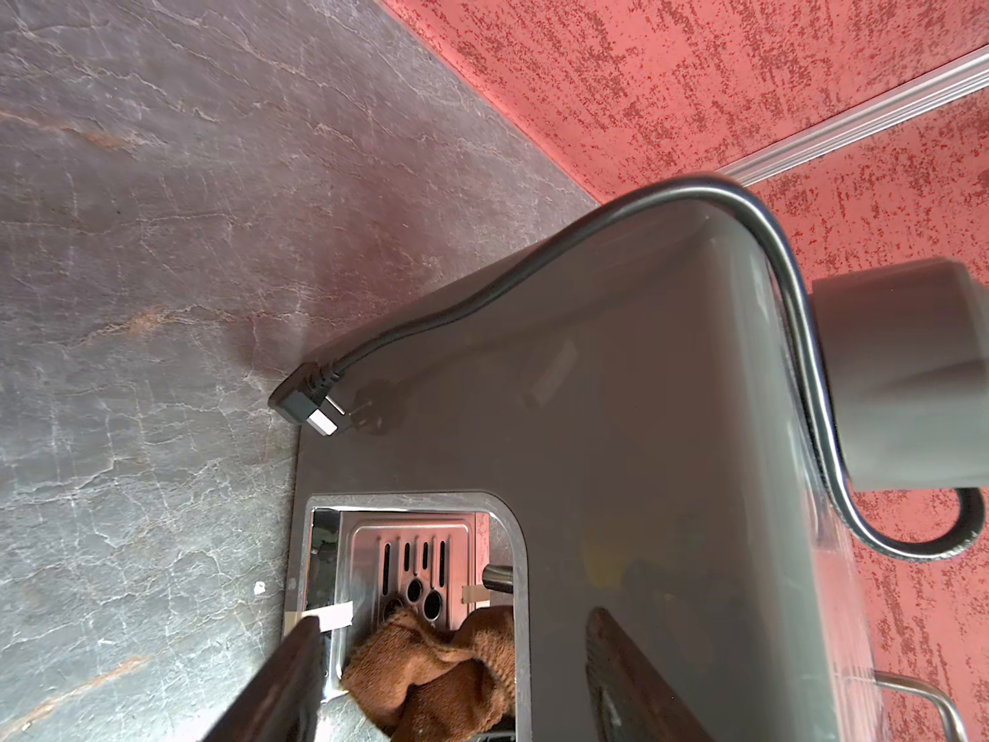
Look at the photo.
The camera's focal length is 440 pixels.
In the wrist camera image, does the machine near column 646, row 437 need to be moved right or left to be at the cloth near column 443, row 680?
Answer:
left
The cloth near column 443, row 680 doesn't move. Which direction in the frame, up or down, does the machine near column 646, row 437 have to travel to reach it?
Answer:
down
In comparison to the machine near column 646, row 437, how is the cloth near column 443, row 680 placed relative to the camera: farther or closer?
Answer:
farther
